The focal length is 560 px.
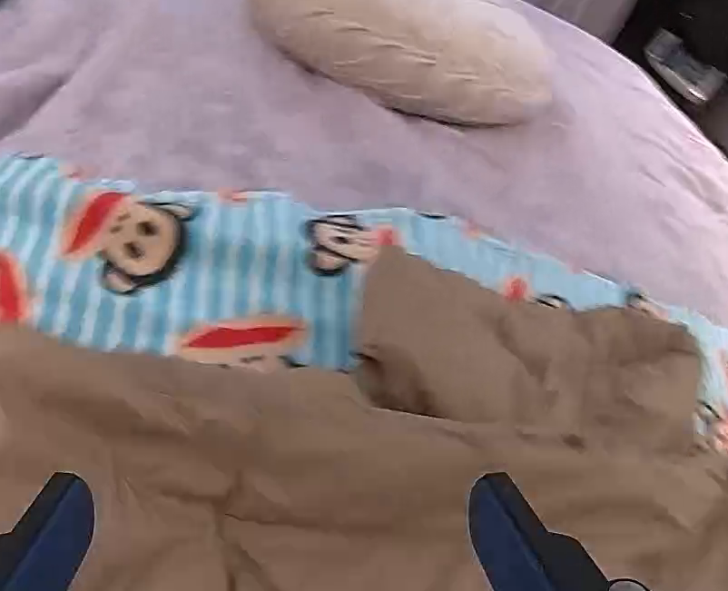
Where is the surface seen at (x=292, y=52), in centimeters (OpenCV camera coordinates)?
(-6.6, -24.7, 52.8)

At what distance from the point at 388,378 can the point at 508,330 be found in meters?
0.073

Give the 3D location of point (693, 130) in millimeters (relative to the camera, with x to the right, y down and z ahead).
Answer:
(670, -333, 954)

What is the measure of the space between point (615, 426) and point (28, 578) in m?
0.295

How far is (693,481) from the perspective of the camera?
0.263 m

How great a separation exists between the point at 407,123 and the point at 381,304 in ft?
0.982

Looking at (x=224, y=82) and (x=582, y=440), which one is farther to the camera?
(x=224, y=82)

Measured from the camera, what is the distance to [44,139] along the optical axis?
341 millimetres

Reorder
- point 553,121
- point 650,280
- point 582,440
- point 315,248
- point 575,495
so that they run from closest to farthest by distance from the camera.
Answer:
point 575,495
point 582,440
point 315,248
point 650,280
point 553,121

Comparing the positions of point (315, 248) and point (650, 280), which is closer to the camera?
point (315, 248)

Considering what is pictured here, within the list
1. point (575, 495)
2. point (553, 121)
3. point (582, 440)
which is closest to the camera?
point (575, 495)

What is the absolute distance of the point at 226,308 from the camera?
1.008ft

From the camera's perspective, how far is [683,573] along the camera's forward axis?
0.791 feet

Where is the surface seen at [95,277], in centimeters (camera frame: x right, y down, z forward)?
(-14.6, -1.1, 28.3)

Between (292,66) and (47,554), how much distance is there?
0.533m

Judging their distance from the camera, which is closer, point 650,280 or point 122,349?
point 122,349

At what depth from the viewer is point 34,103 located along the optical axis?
369 mm

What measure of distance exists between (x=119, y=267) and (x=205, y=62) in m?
0.275

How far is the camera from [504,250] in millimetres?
433

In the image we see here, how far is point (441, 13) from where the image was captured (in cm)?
49.2

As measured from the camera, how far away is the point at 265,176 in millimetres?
399

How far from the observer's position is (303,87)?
505 mm

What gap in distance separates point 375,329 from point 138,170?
211 millimetres
